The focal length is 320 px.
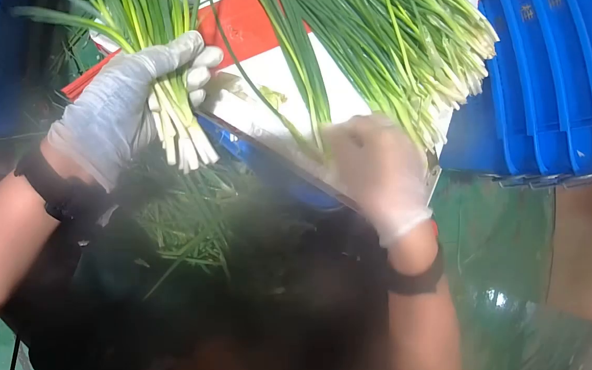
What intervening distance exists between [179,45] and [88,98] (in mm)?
75

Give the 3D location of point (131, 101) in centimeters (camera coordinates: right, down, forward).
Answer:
(-11.0, -5.6, 19.1)

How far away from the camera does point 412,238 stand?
24.0cm

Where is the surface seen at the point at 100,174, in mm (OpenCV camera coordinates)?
(-134, -6, 192)

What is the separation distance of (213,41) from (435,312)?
0.365 meters

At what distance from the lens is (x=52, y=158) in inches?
6.73

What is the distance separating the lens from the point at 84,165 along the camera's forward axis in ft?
0.599

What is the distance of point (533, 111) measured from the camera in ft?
1.581

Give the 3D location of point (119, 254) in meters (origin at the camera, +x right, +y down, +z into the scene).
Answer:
(-0.209, 0.087, 0.335)

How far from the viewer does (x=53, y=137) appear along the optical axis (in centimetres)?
16.8

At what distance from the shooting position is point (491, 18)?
21.51 inches

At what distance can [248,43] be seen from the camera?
1.165 ft

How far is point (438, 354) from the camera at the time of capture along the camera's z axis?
251 millimetres

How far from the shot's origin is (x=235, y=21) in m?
0.349

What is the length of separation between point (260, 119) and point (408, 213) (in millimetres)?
185
